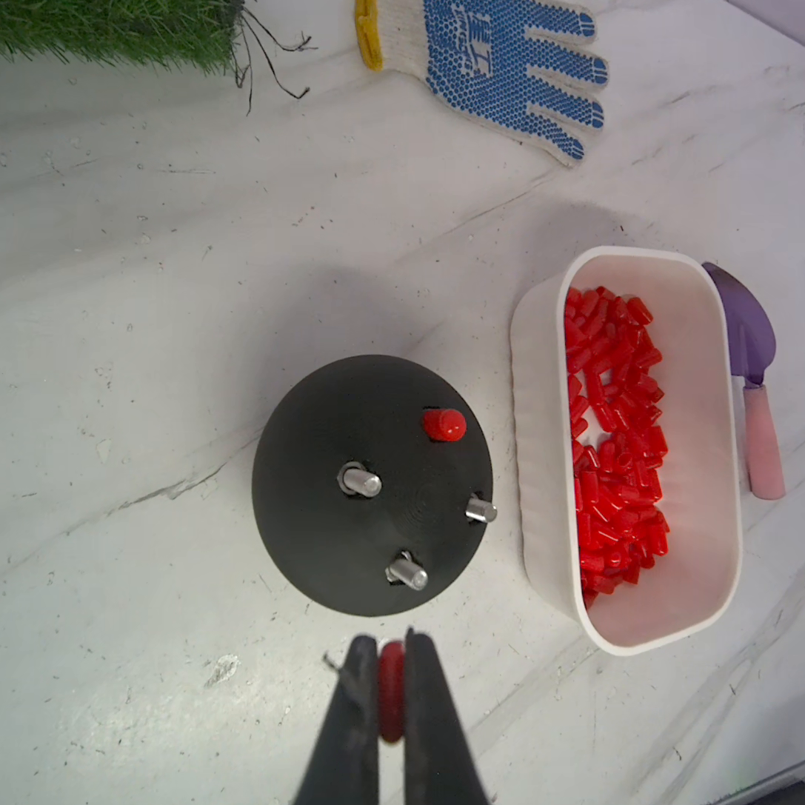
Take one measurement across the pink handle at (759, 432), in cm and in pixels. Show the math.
True size ~ 10.1 cm
Edge pixels: (752, 386), (769, 499)
Apparent size = sqrt((769 - 752)**2 + (499 - 386)**2) = 114 px
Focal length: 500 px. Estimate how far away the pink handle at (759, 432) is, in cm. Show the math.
Depth = focal length * true size / apparent size = 500 * 10.1 / 114 = 44.3 cm
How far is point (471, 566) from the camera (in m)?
0.34
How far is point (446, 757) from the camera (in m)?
0.07
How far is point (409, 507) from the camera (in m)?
0.20
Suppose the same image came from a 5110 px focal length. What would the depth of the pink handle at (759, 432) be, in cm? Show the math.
Depth = focal length * true size / apparent size = 5110 * 10.1 / 114 = 452.7 cm
